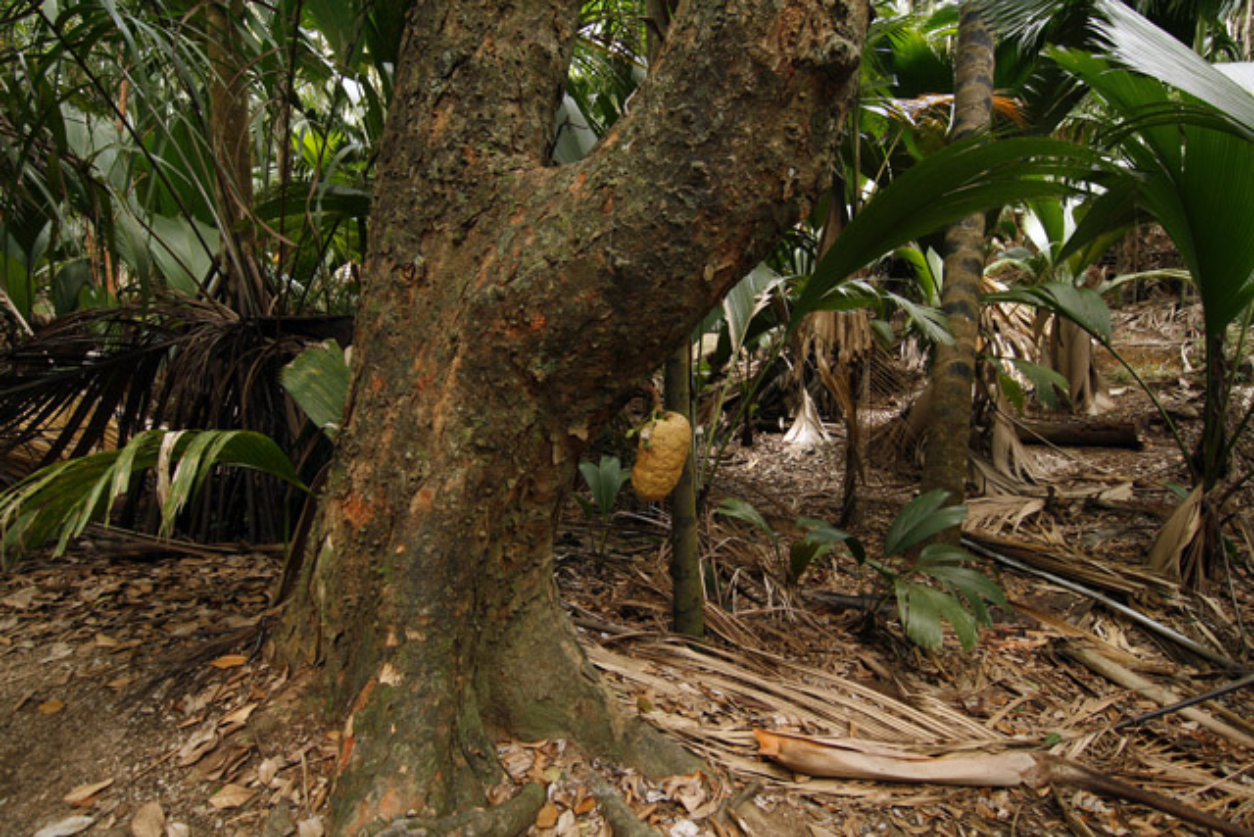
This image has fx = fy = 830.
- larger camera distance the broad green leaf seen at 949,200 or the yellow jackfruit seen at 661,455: broad green leaf
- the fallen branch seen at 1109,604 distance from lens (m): 4.2
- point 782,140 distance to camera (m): 2.0
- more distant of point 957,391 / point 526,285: point 957,391
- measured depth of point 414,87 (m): 2.3
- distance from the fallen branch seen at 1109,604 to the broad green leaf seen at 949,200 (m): 2.4
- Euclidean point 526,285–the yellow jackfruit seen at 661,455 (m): 0.7
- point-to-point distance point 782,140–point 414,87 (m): 1.0
